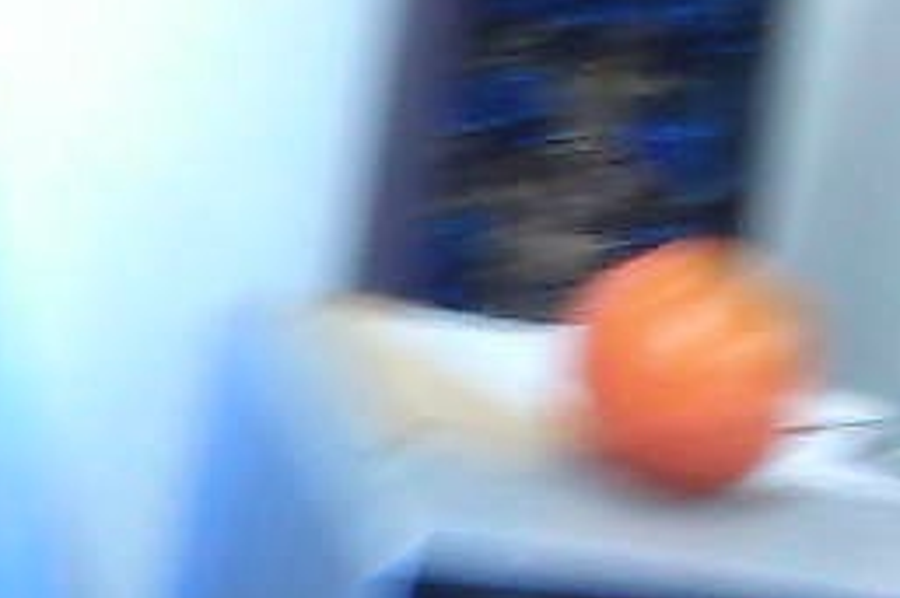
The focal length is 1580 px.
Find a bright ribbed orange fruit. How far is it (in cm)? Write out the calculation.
Location: (695, 337)
Edge pixels: (691, 243), (706, 491)
Size in the image = sqrt((706 - 691)^2 + (491 - 243)^2) = 248 px
Physical size: about 7.7 cm
Distance = focal length * physical size / size in the image = 1580 * 7.7 / 248 = 49.1 cm
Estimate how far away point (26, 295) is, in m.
0.980
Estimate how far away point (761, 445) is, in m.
0.478
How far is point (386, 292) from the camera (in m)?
0.882
